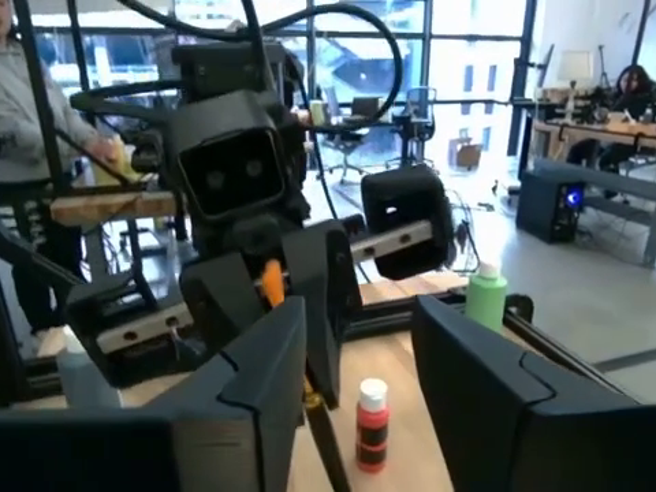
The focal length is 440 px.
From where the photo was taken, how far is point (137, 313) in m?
0.214

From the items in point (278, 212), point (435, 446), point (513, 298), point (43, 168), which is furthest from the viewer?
point (43, 168)

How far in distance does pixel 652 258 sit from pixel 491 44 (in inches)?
115.48

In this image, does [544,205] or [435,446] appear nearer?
[435,446]

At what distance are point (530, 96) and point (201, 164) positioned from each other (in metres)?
4.764

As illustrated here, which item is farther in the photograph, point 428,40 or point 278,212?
point 428,40

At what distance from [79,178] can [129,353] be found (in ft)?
5.495

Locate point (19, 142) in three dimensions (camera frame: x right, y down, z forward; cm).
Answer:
(-108.6, -36.4, 154.2)

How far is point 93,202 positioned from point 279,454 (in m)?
1.579

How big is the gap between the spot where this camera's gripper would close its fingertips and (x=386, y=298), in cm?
71.7

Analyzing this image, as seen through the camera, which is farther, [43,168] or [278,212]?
[43,168]

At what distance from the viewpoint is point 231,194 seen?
0.696 ft

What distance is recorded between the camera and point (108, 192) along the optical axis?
60.46 inches

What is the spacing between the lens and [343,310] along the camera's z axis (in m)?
0.214

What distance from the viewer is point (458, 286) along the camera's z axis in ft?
2.842

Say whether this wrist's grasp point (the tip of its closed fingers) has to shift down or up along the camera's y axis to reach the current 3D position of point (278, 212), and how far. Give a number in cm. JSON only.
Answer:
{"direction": "up", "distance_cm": 3.4}

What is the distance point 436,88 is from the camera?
16.100 ft

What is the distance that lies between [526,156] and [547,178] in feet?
3.336

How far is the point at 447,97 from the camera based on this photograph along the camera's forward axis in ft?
16.187

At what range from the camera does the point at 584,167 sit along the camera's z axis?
332.8 centimetres

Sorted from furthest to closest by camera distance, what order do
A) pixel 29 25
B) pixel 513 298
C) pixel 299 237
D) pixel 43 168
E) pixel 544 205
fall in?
pixel 544 205, pixel 43 168, pixel 29 25, pixel 513 298, pixel 299 237

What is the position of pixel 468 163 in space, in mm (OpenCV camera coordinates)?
(1620, -959, 5149)

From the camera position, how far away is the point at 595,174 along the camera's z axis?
3206 mm

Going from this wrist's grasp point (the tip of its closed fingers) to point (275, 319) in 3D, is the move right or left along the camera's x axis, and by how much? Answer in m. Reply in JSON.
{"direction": "left", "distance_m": 0.021}

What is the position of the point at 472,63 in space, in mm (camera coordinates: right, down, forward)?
(1577, -1997, 4838)

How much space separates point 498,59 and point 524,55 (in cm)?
27.7

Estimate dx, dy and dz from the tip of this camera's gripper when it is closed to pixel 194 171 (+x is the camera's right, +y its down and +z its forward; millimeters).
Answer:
(-69, -51, 87)
